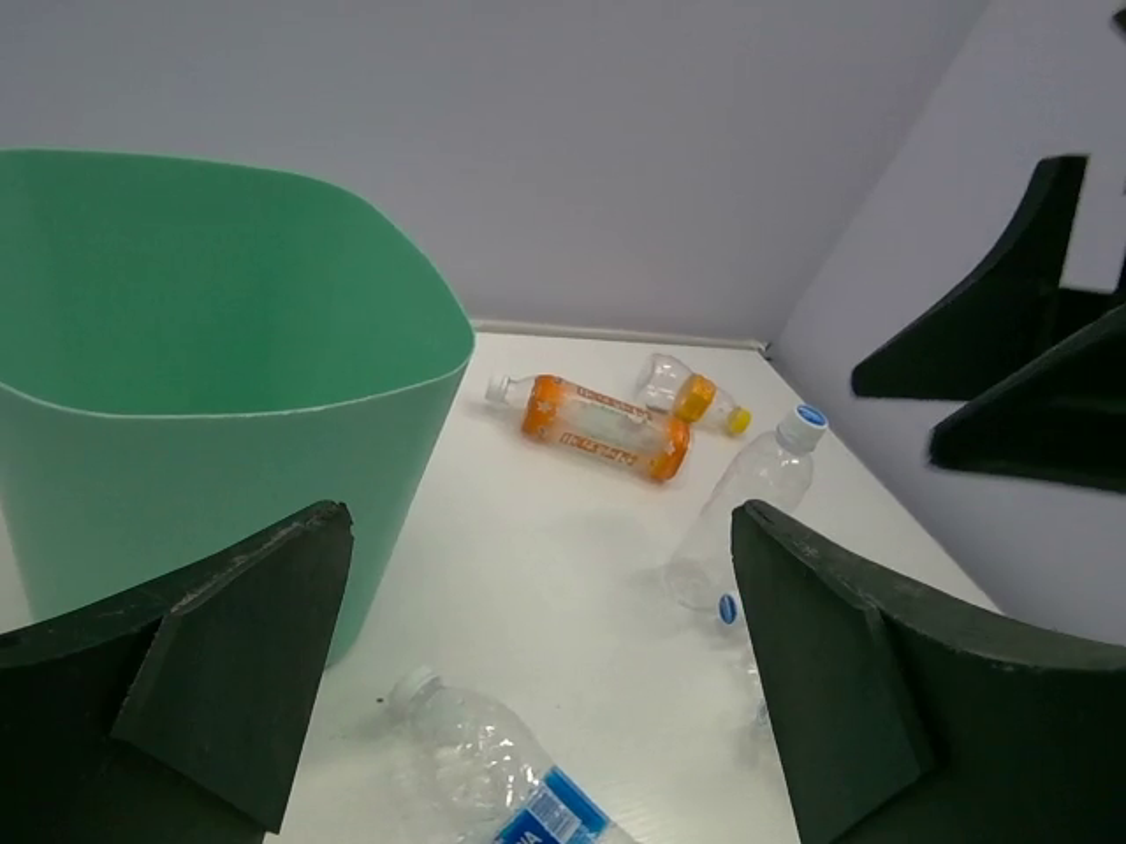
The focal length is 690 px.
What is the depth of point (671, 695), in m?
0.536
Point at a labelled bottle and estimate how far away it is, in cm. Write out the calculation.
Position in the image: (572, 417)
Edge pixels: (488, 389), (685, 455)
Span in the image = sqrt((685 - 488)**2 + (455 - 389)**2) = 208 px
Real span ~ 21.3 cm
Distance from the camera = focal length * real span / span in the image = 690 * 21.3 / 208 = 70.7 cm
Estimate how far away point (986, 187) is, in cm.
85.6
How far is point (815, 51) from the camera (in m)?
0.804
